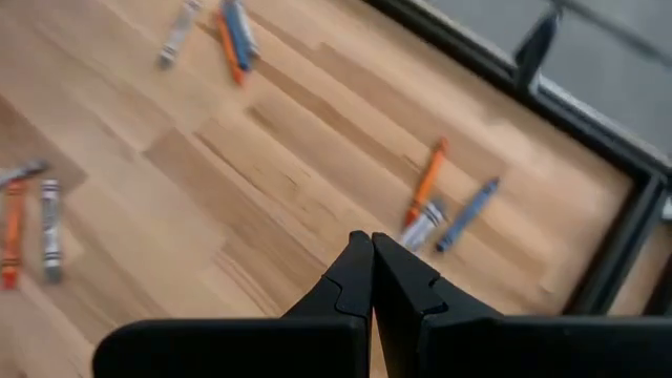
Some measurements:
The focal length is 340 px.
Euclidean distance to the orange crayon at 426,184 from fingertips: 211mm
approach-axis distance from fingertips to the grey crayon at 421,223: 177mm
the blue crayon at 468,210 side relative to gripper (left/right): Right
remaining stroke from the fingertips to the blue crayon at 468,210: 185mm
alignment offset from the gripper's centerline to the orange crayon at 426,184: Right 66mm and down 48mm
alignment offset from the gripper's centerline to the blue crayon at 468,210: Right 103mm and down 70mm
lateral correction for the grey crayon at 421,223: Right
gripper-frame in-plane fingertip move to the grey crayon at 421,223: Right 60mm and down 79mm
